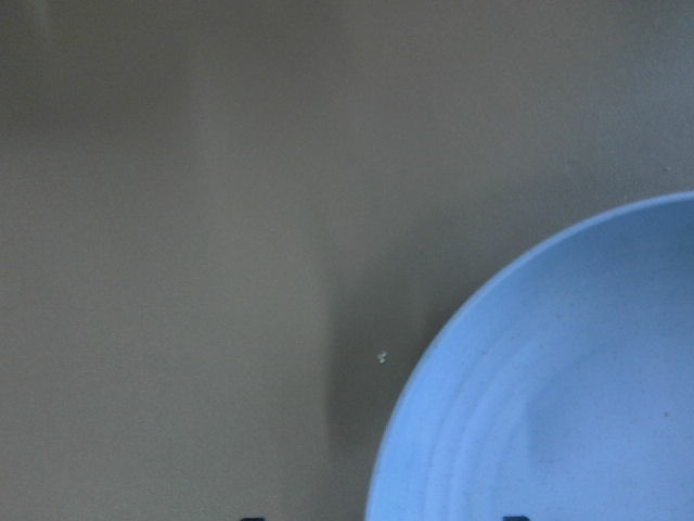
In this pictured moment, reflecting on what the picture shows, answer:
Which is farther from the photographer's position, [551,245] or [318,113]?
[318,113]

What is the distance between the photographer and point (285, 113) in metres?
0.193

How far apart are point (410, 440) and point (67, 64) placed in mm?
191

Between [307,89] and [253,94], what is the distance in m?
0.021

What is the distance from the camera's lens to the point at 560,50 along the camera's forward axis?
0.190 meters

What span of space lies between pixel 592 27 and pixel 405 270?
0.116 metres

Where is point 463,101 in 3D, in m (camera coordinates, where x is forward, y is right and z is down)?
(0.191, 0.044, -0.061)

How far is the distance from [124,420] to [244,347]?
0.053 metres

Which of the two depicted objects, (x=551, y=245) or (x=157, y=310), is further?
(x=157, y=310)

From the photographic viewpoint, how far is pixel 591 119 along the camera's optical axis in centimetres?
18.9

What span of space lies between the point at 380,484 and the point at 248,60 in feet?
0.522

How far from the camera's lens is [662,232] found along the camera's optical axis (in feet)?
0.544

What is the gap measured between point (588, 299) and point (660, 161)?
6.2cm

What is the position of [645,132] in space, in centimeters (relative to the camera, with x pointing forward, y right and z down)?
(18.8, 11.2, -4.9)

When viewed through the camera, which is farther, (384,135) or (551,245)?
(384,135)

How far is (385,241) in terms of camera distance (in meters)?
0.190

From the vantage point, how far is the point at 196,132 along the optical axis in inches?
7.63

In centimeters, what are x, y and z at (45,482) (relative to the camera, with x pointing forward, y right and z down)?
(19.1, -11.5, 8.3)

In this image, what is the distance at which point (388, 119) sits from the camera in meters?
0.192

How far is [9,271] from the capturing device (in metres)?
0.194

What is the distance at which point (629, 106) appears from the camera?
0.189 m
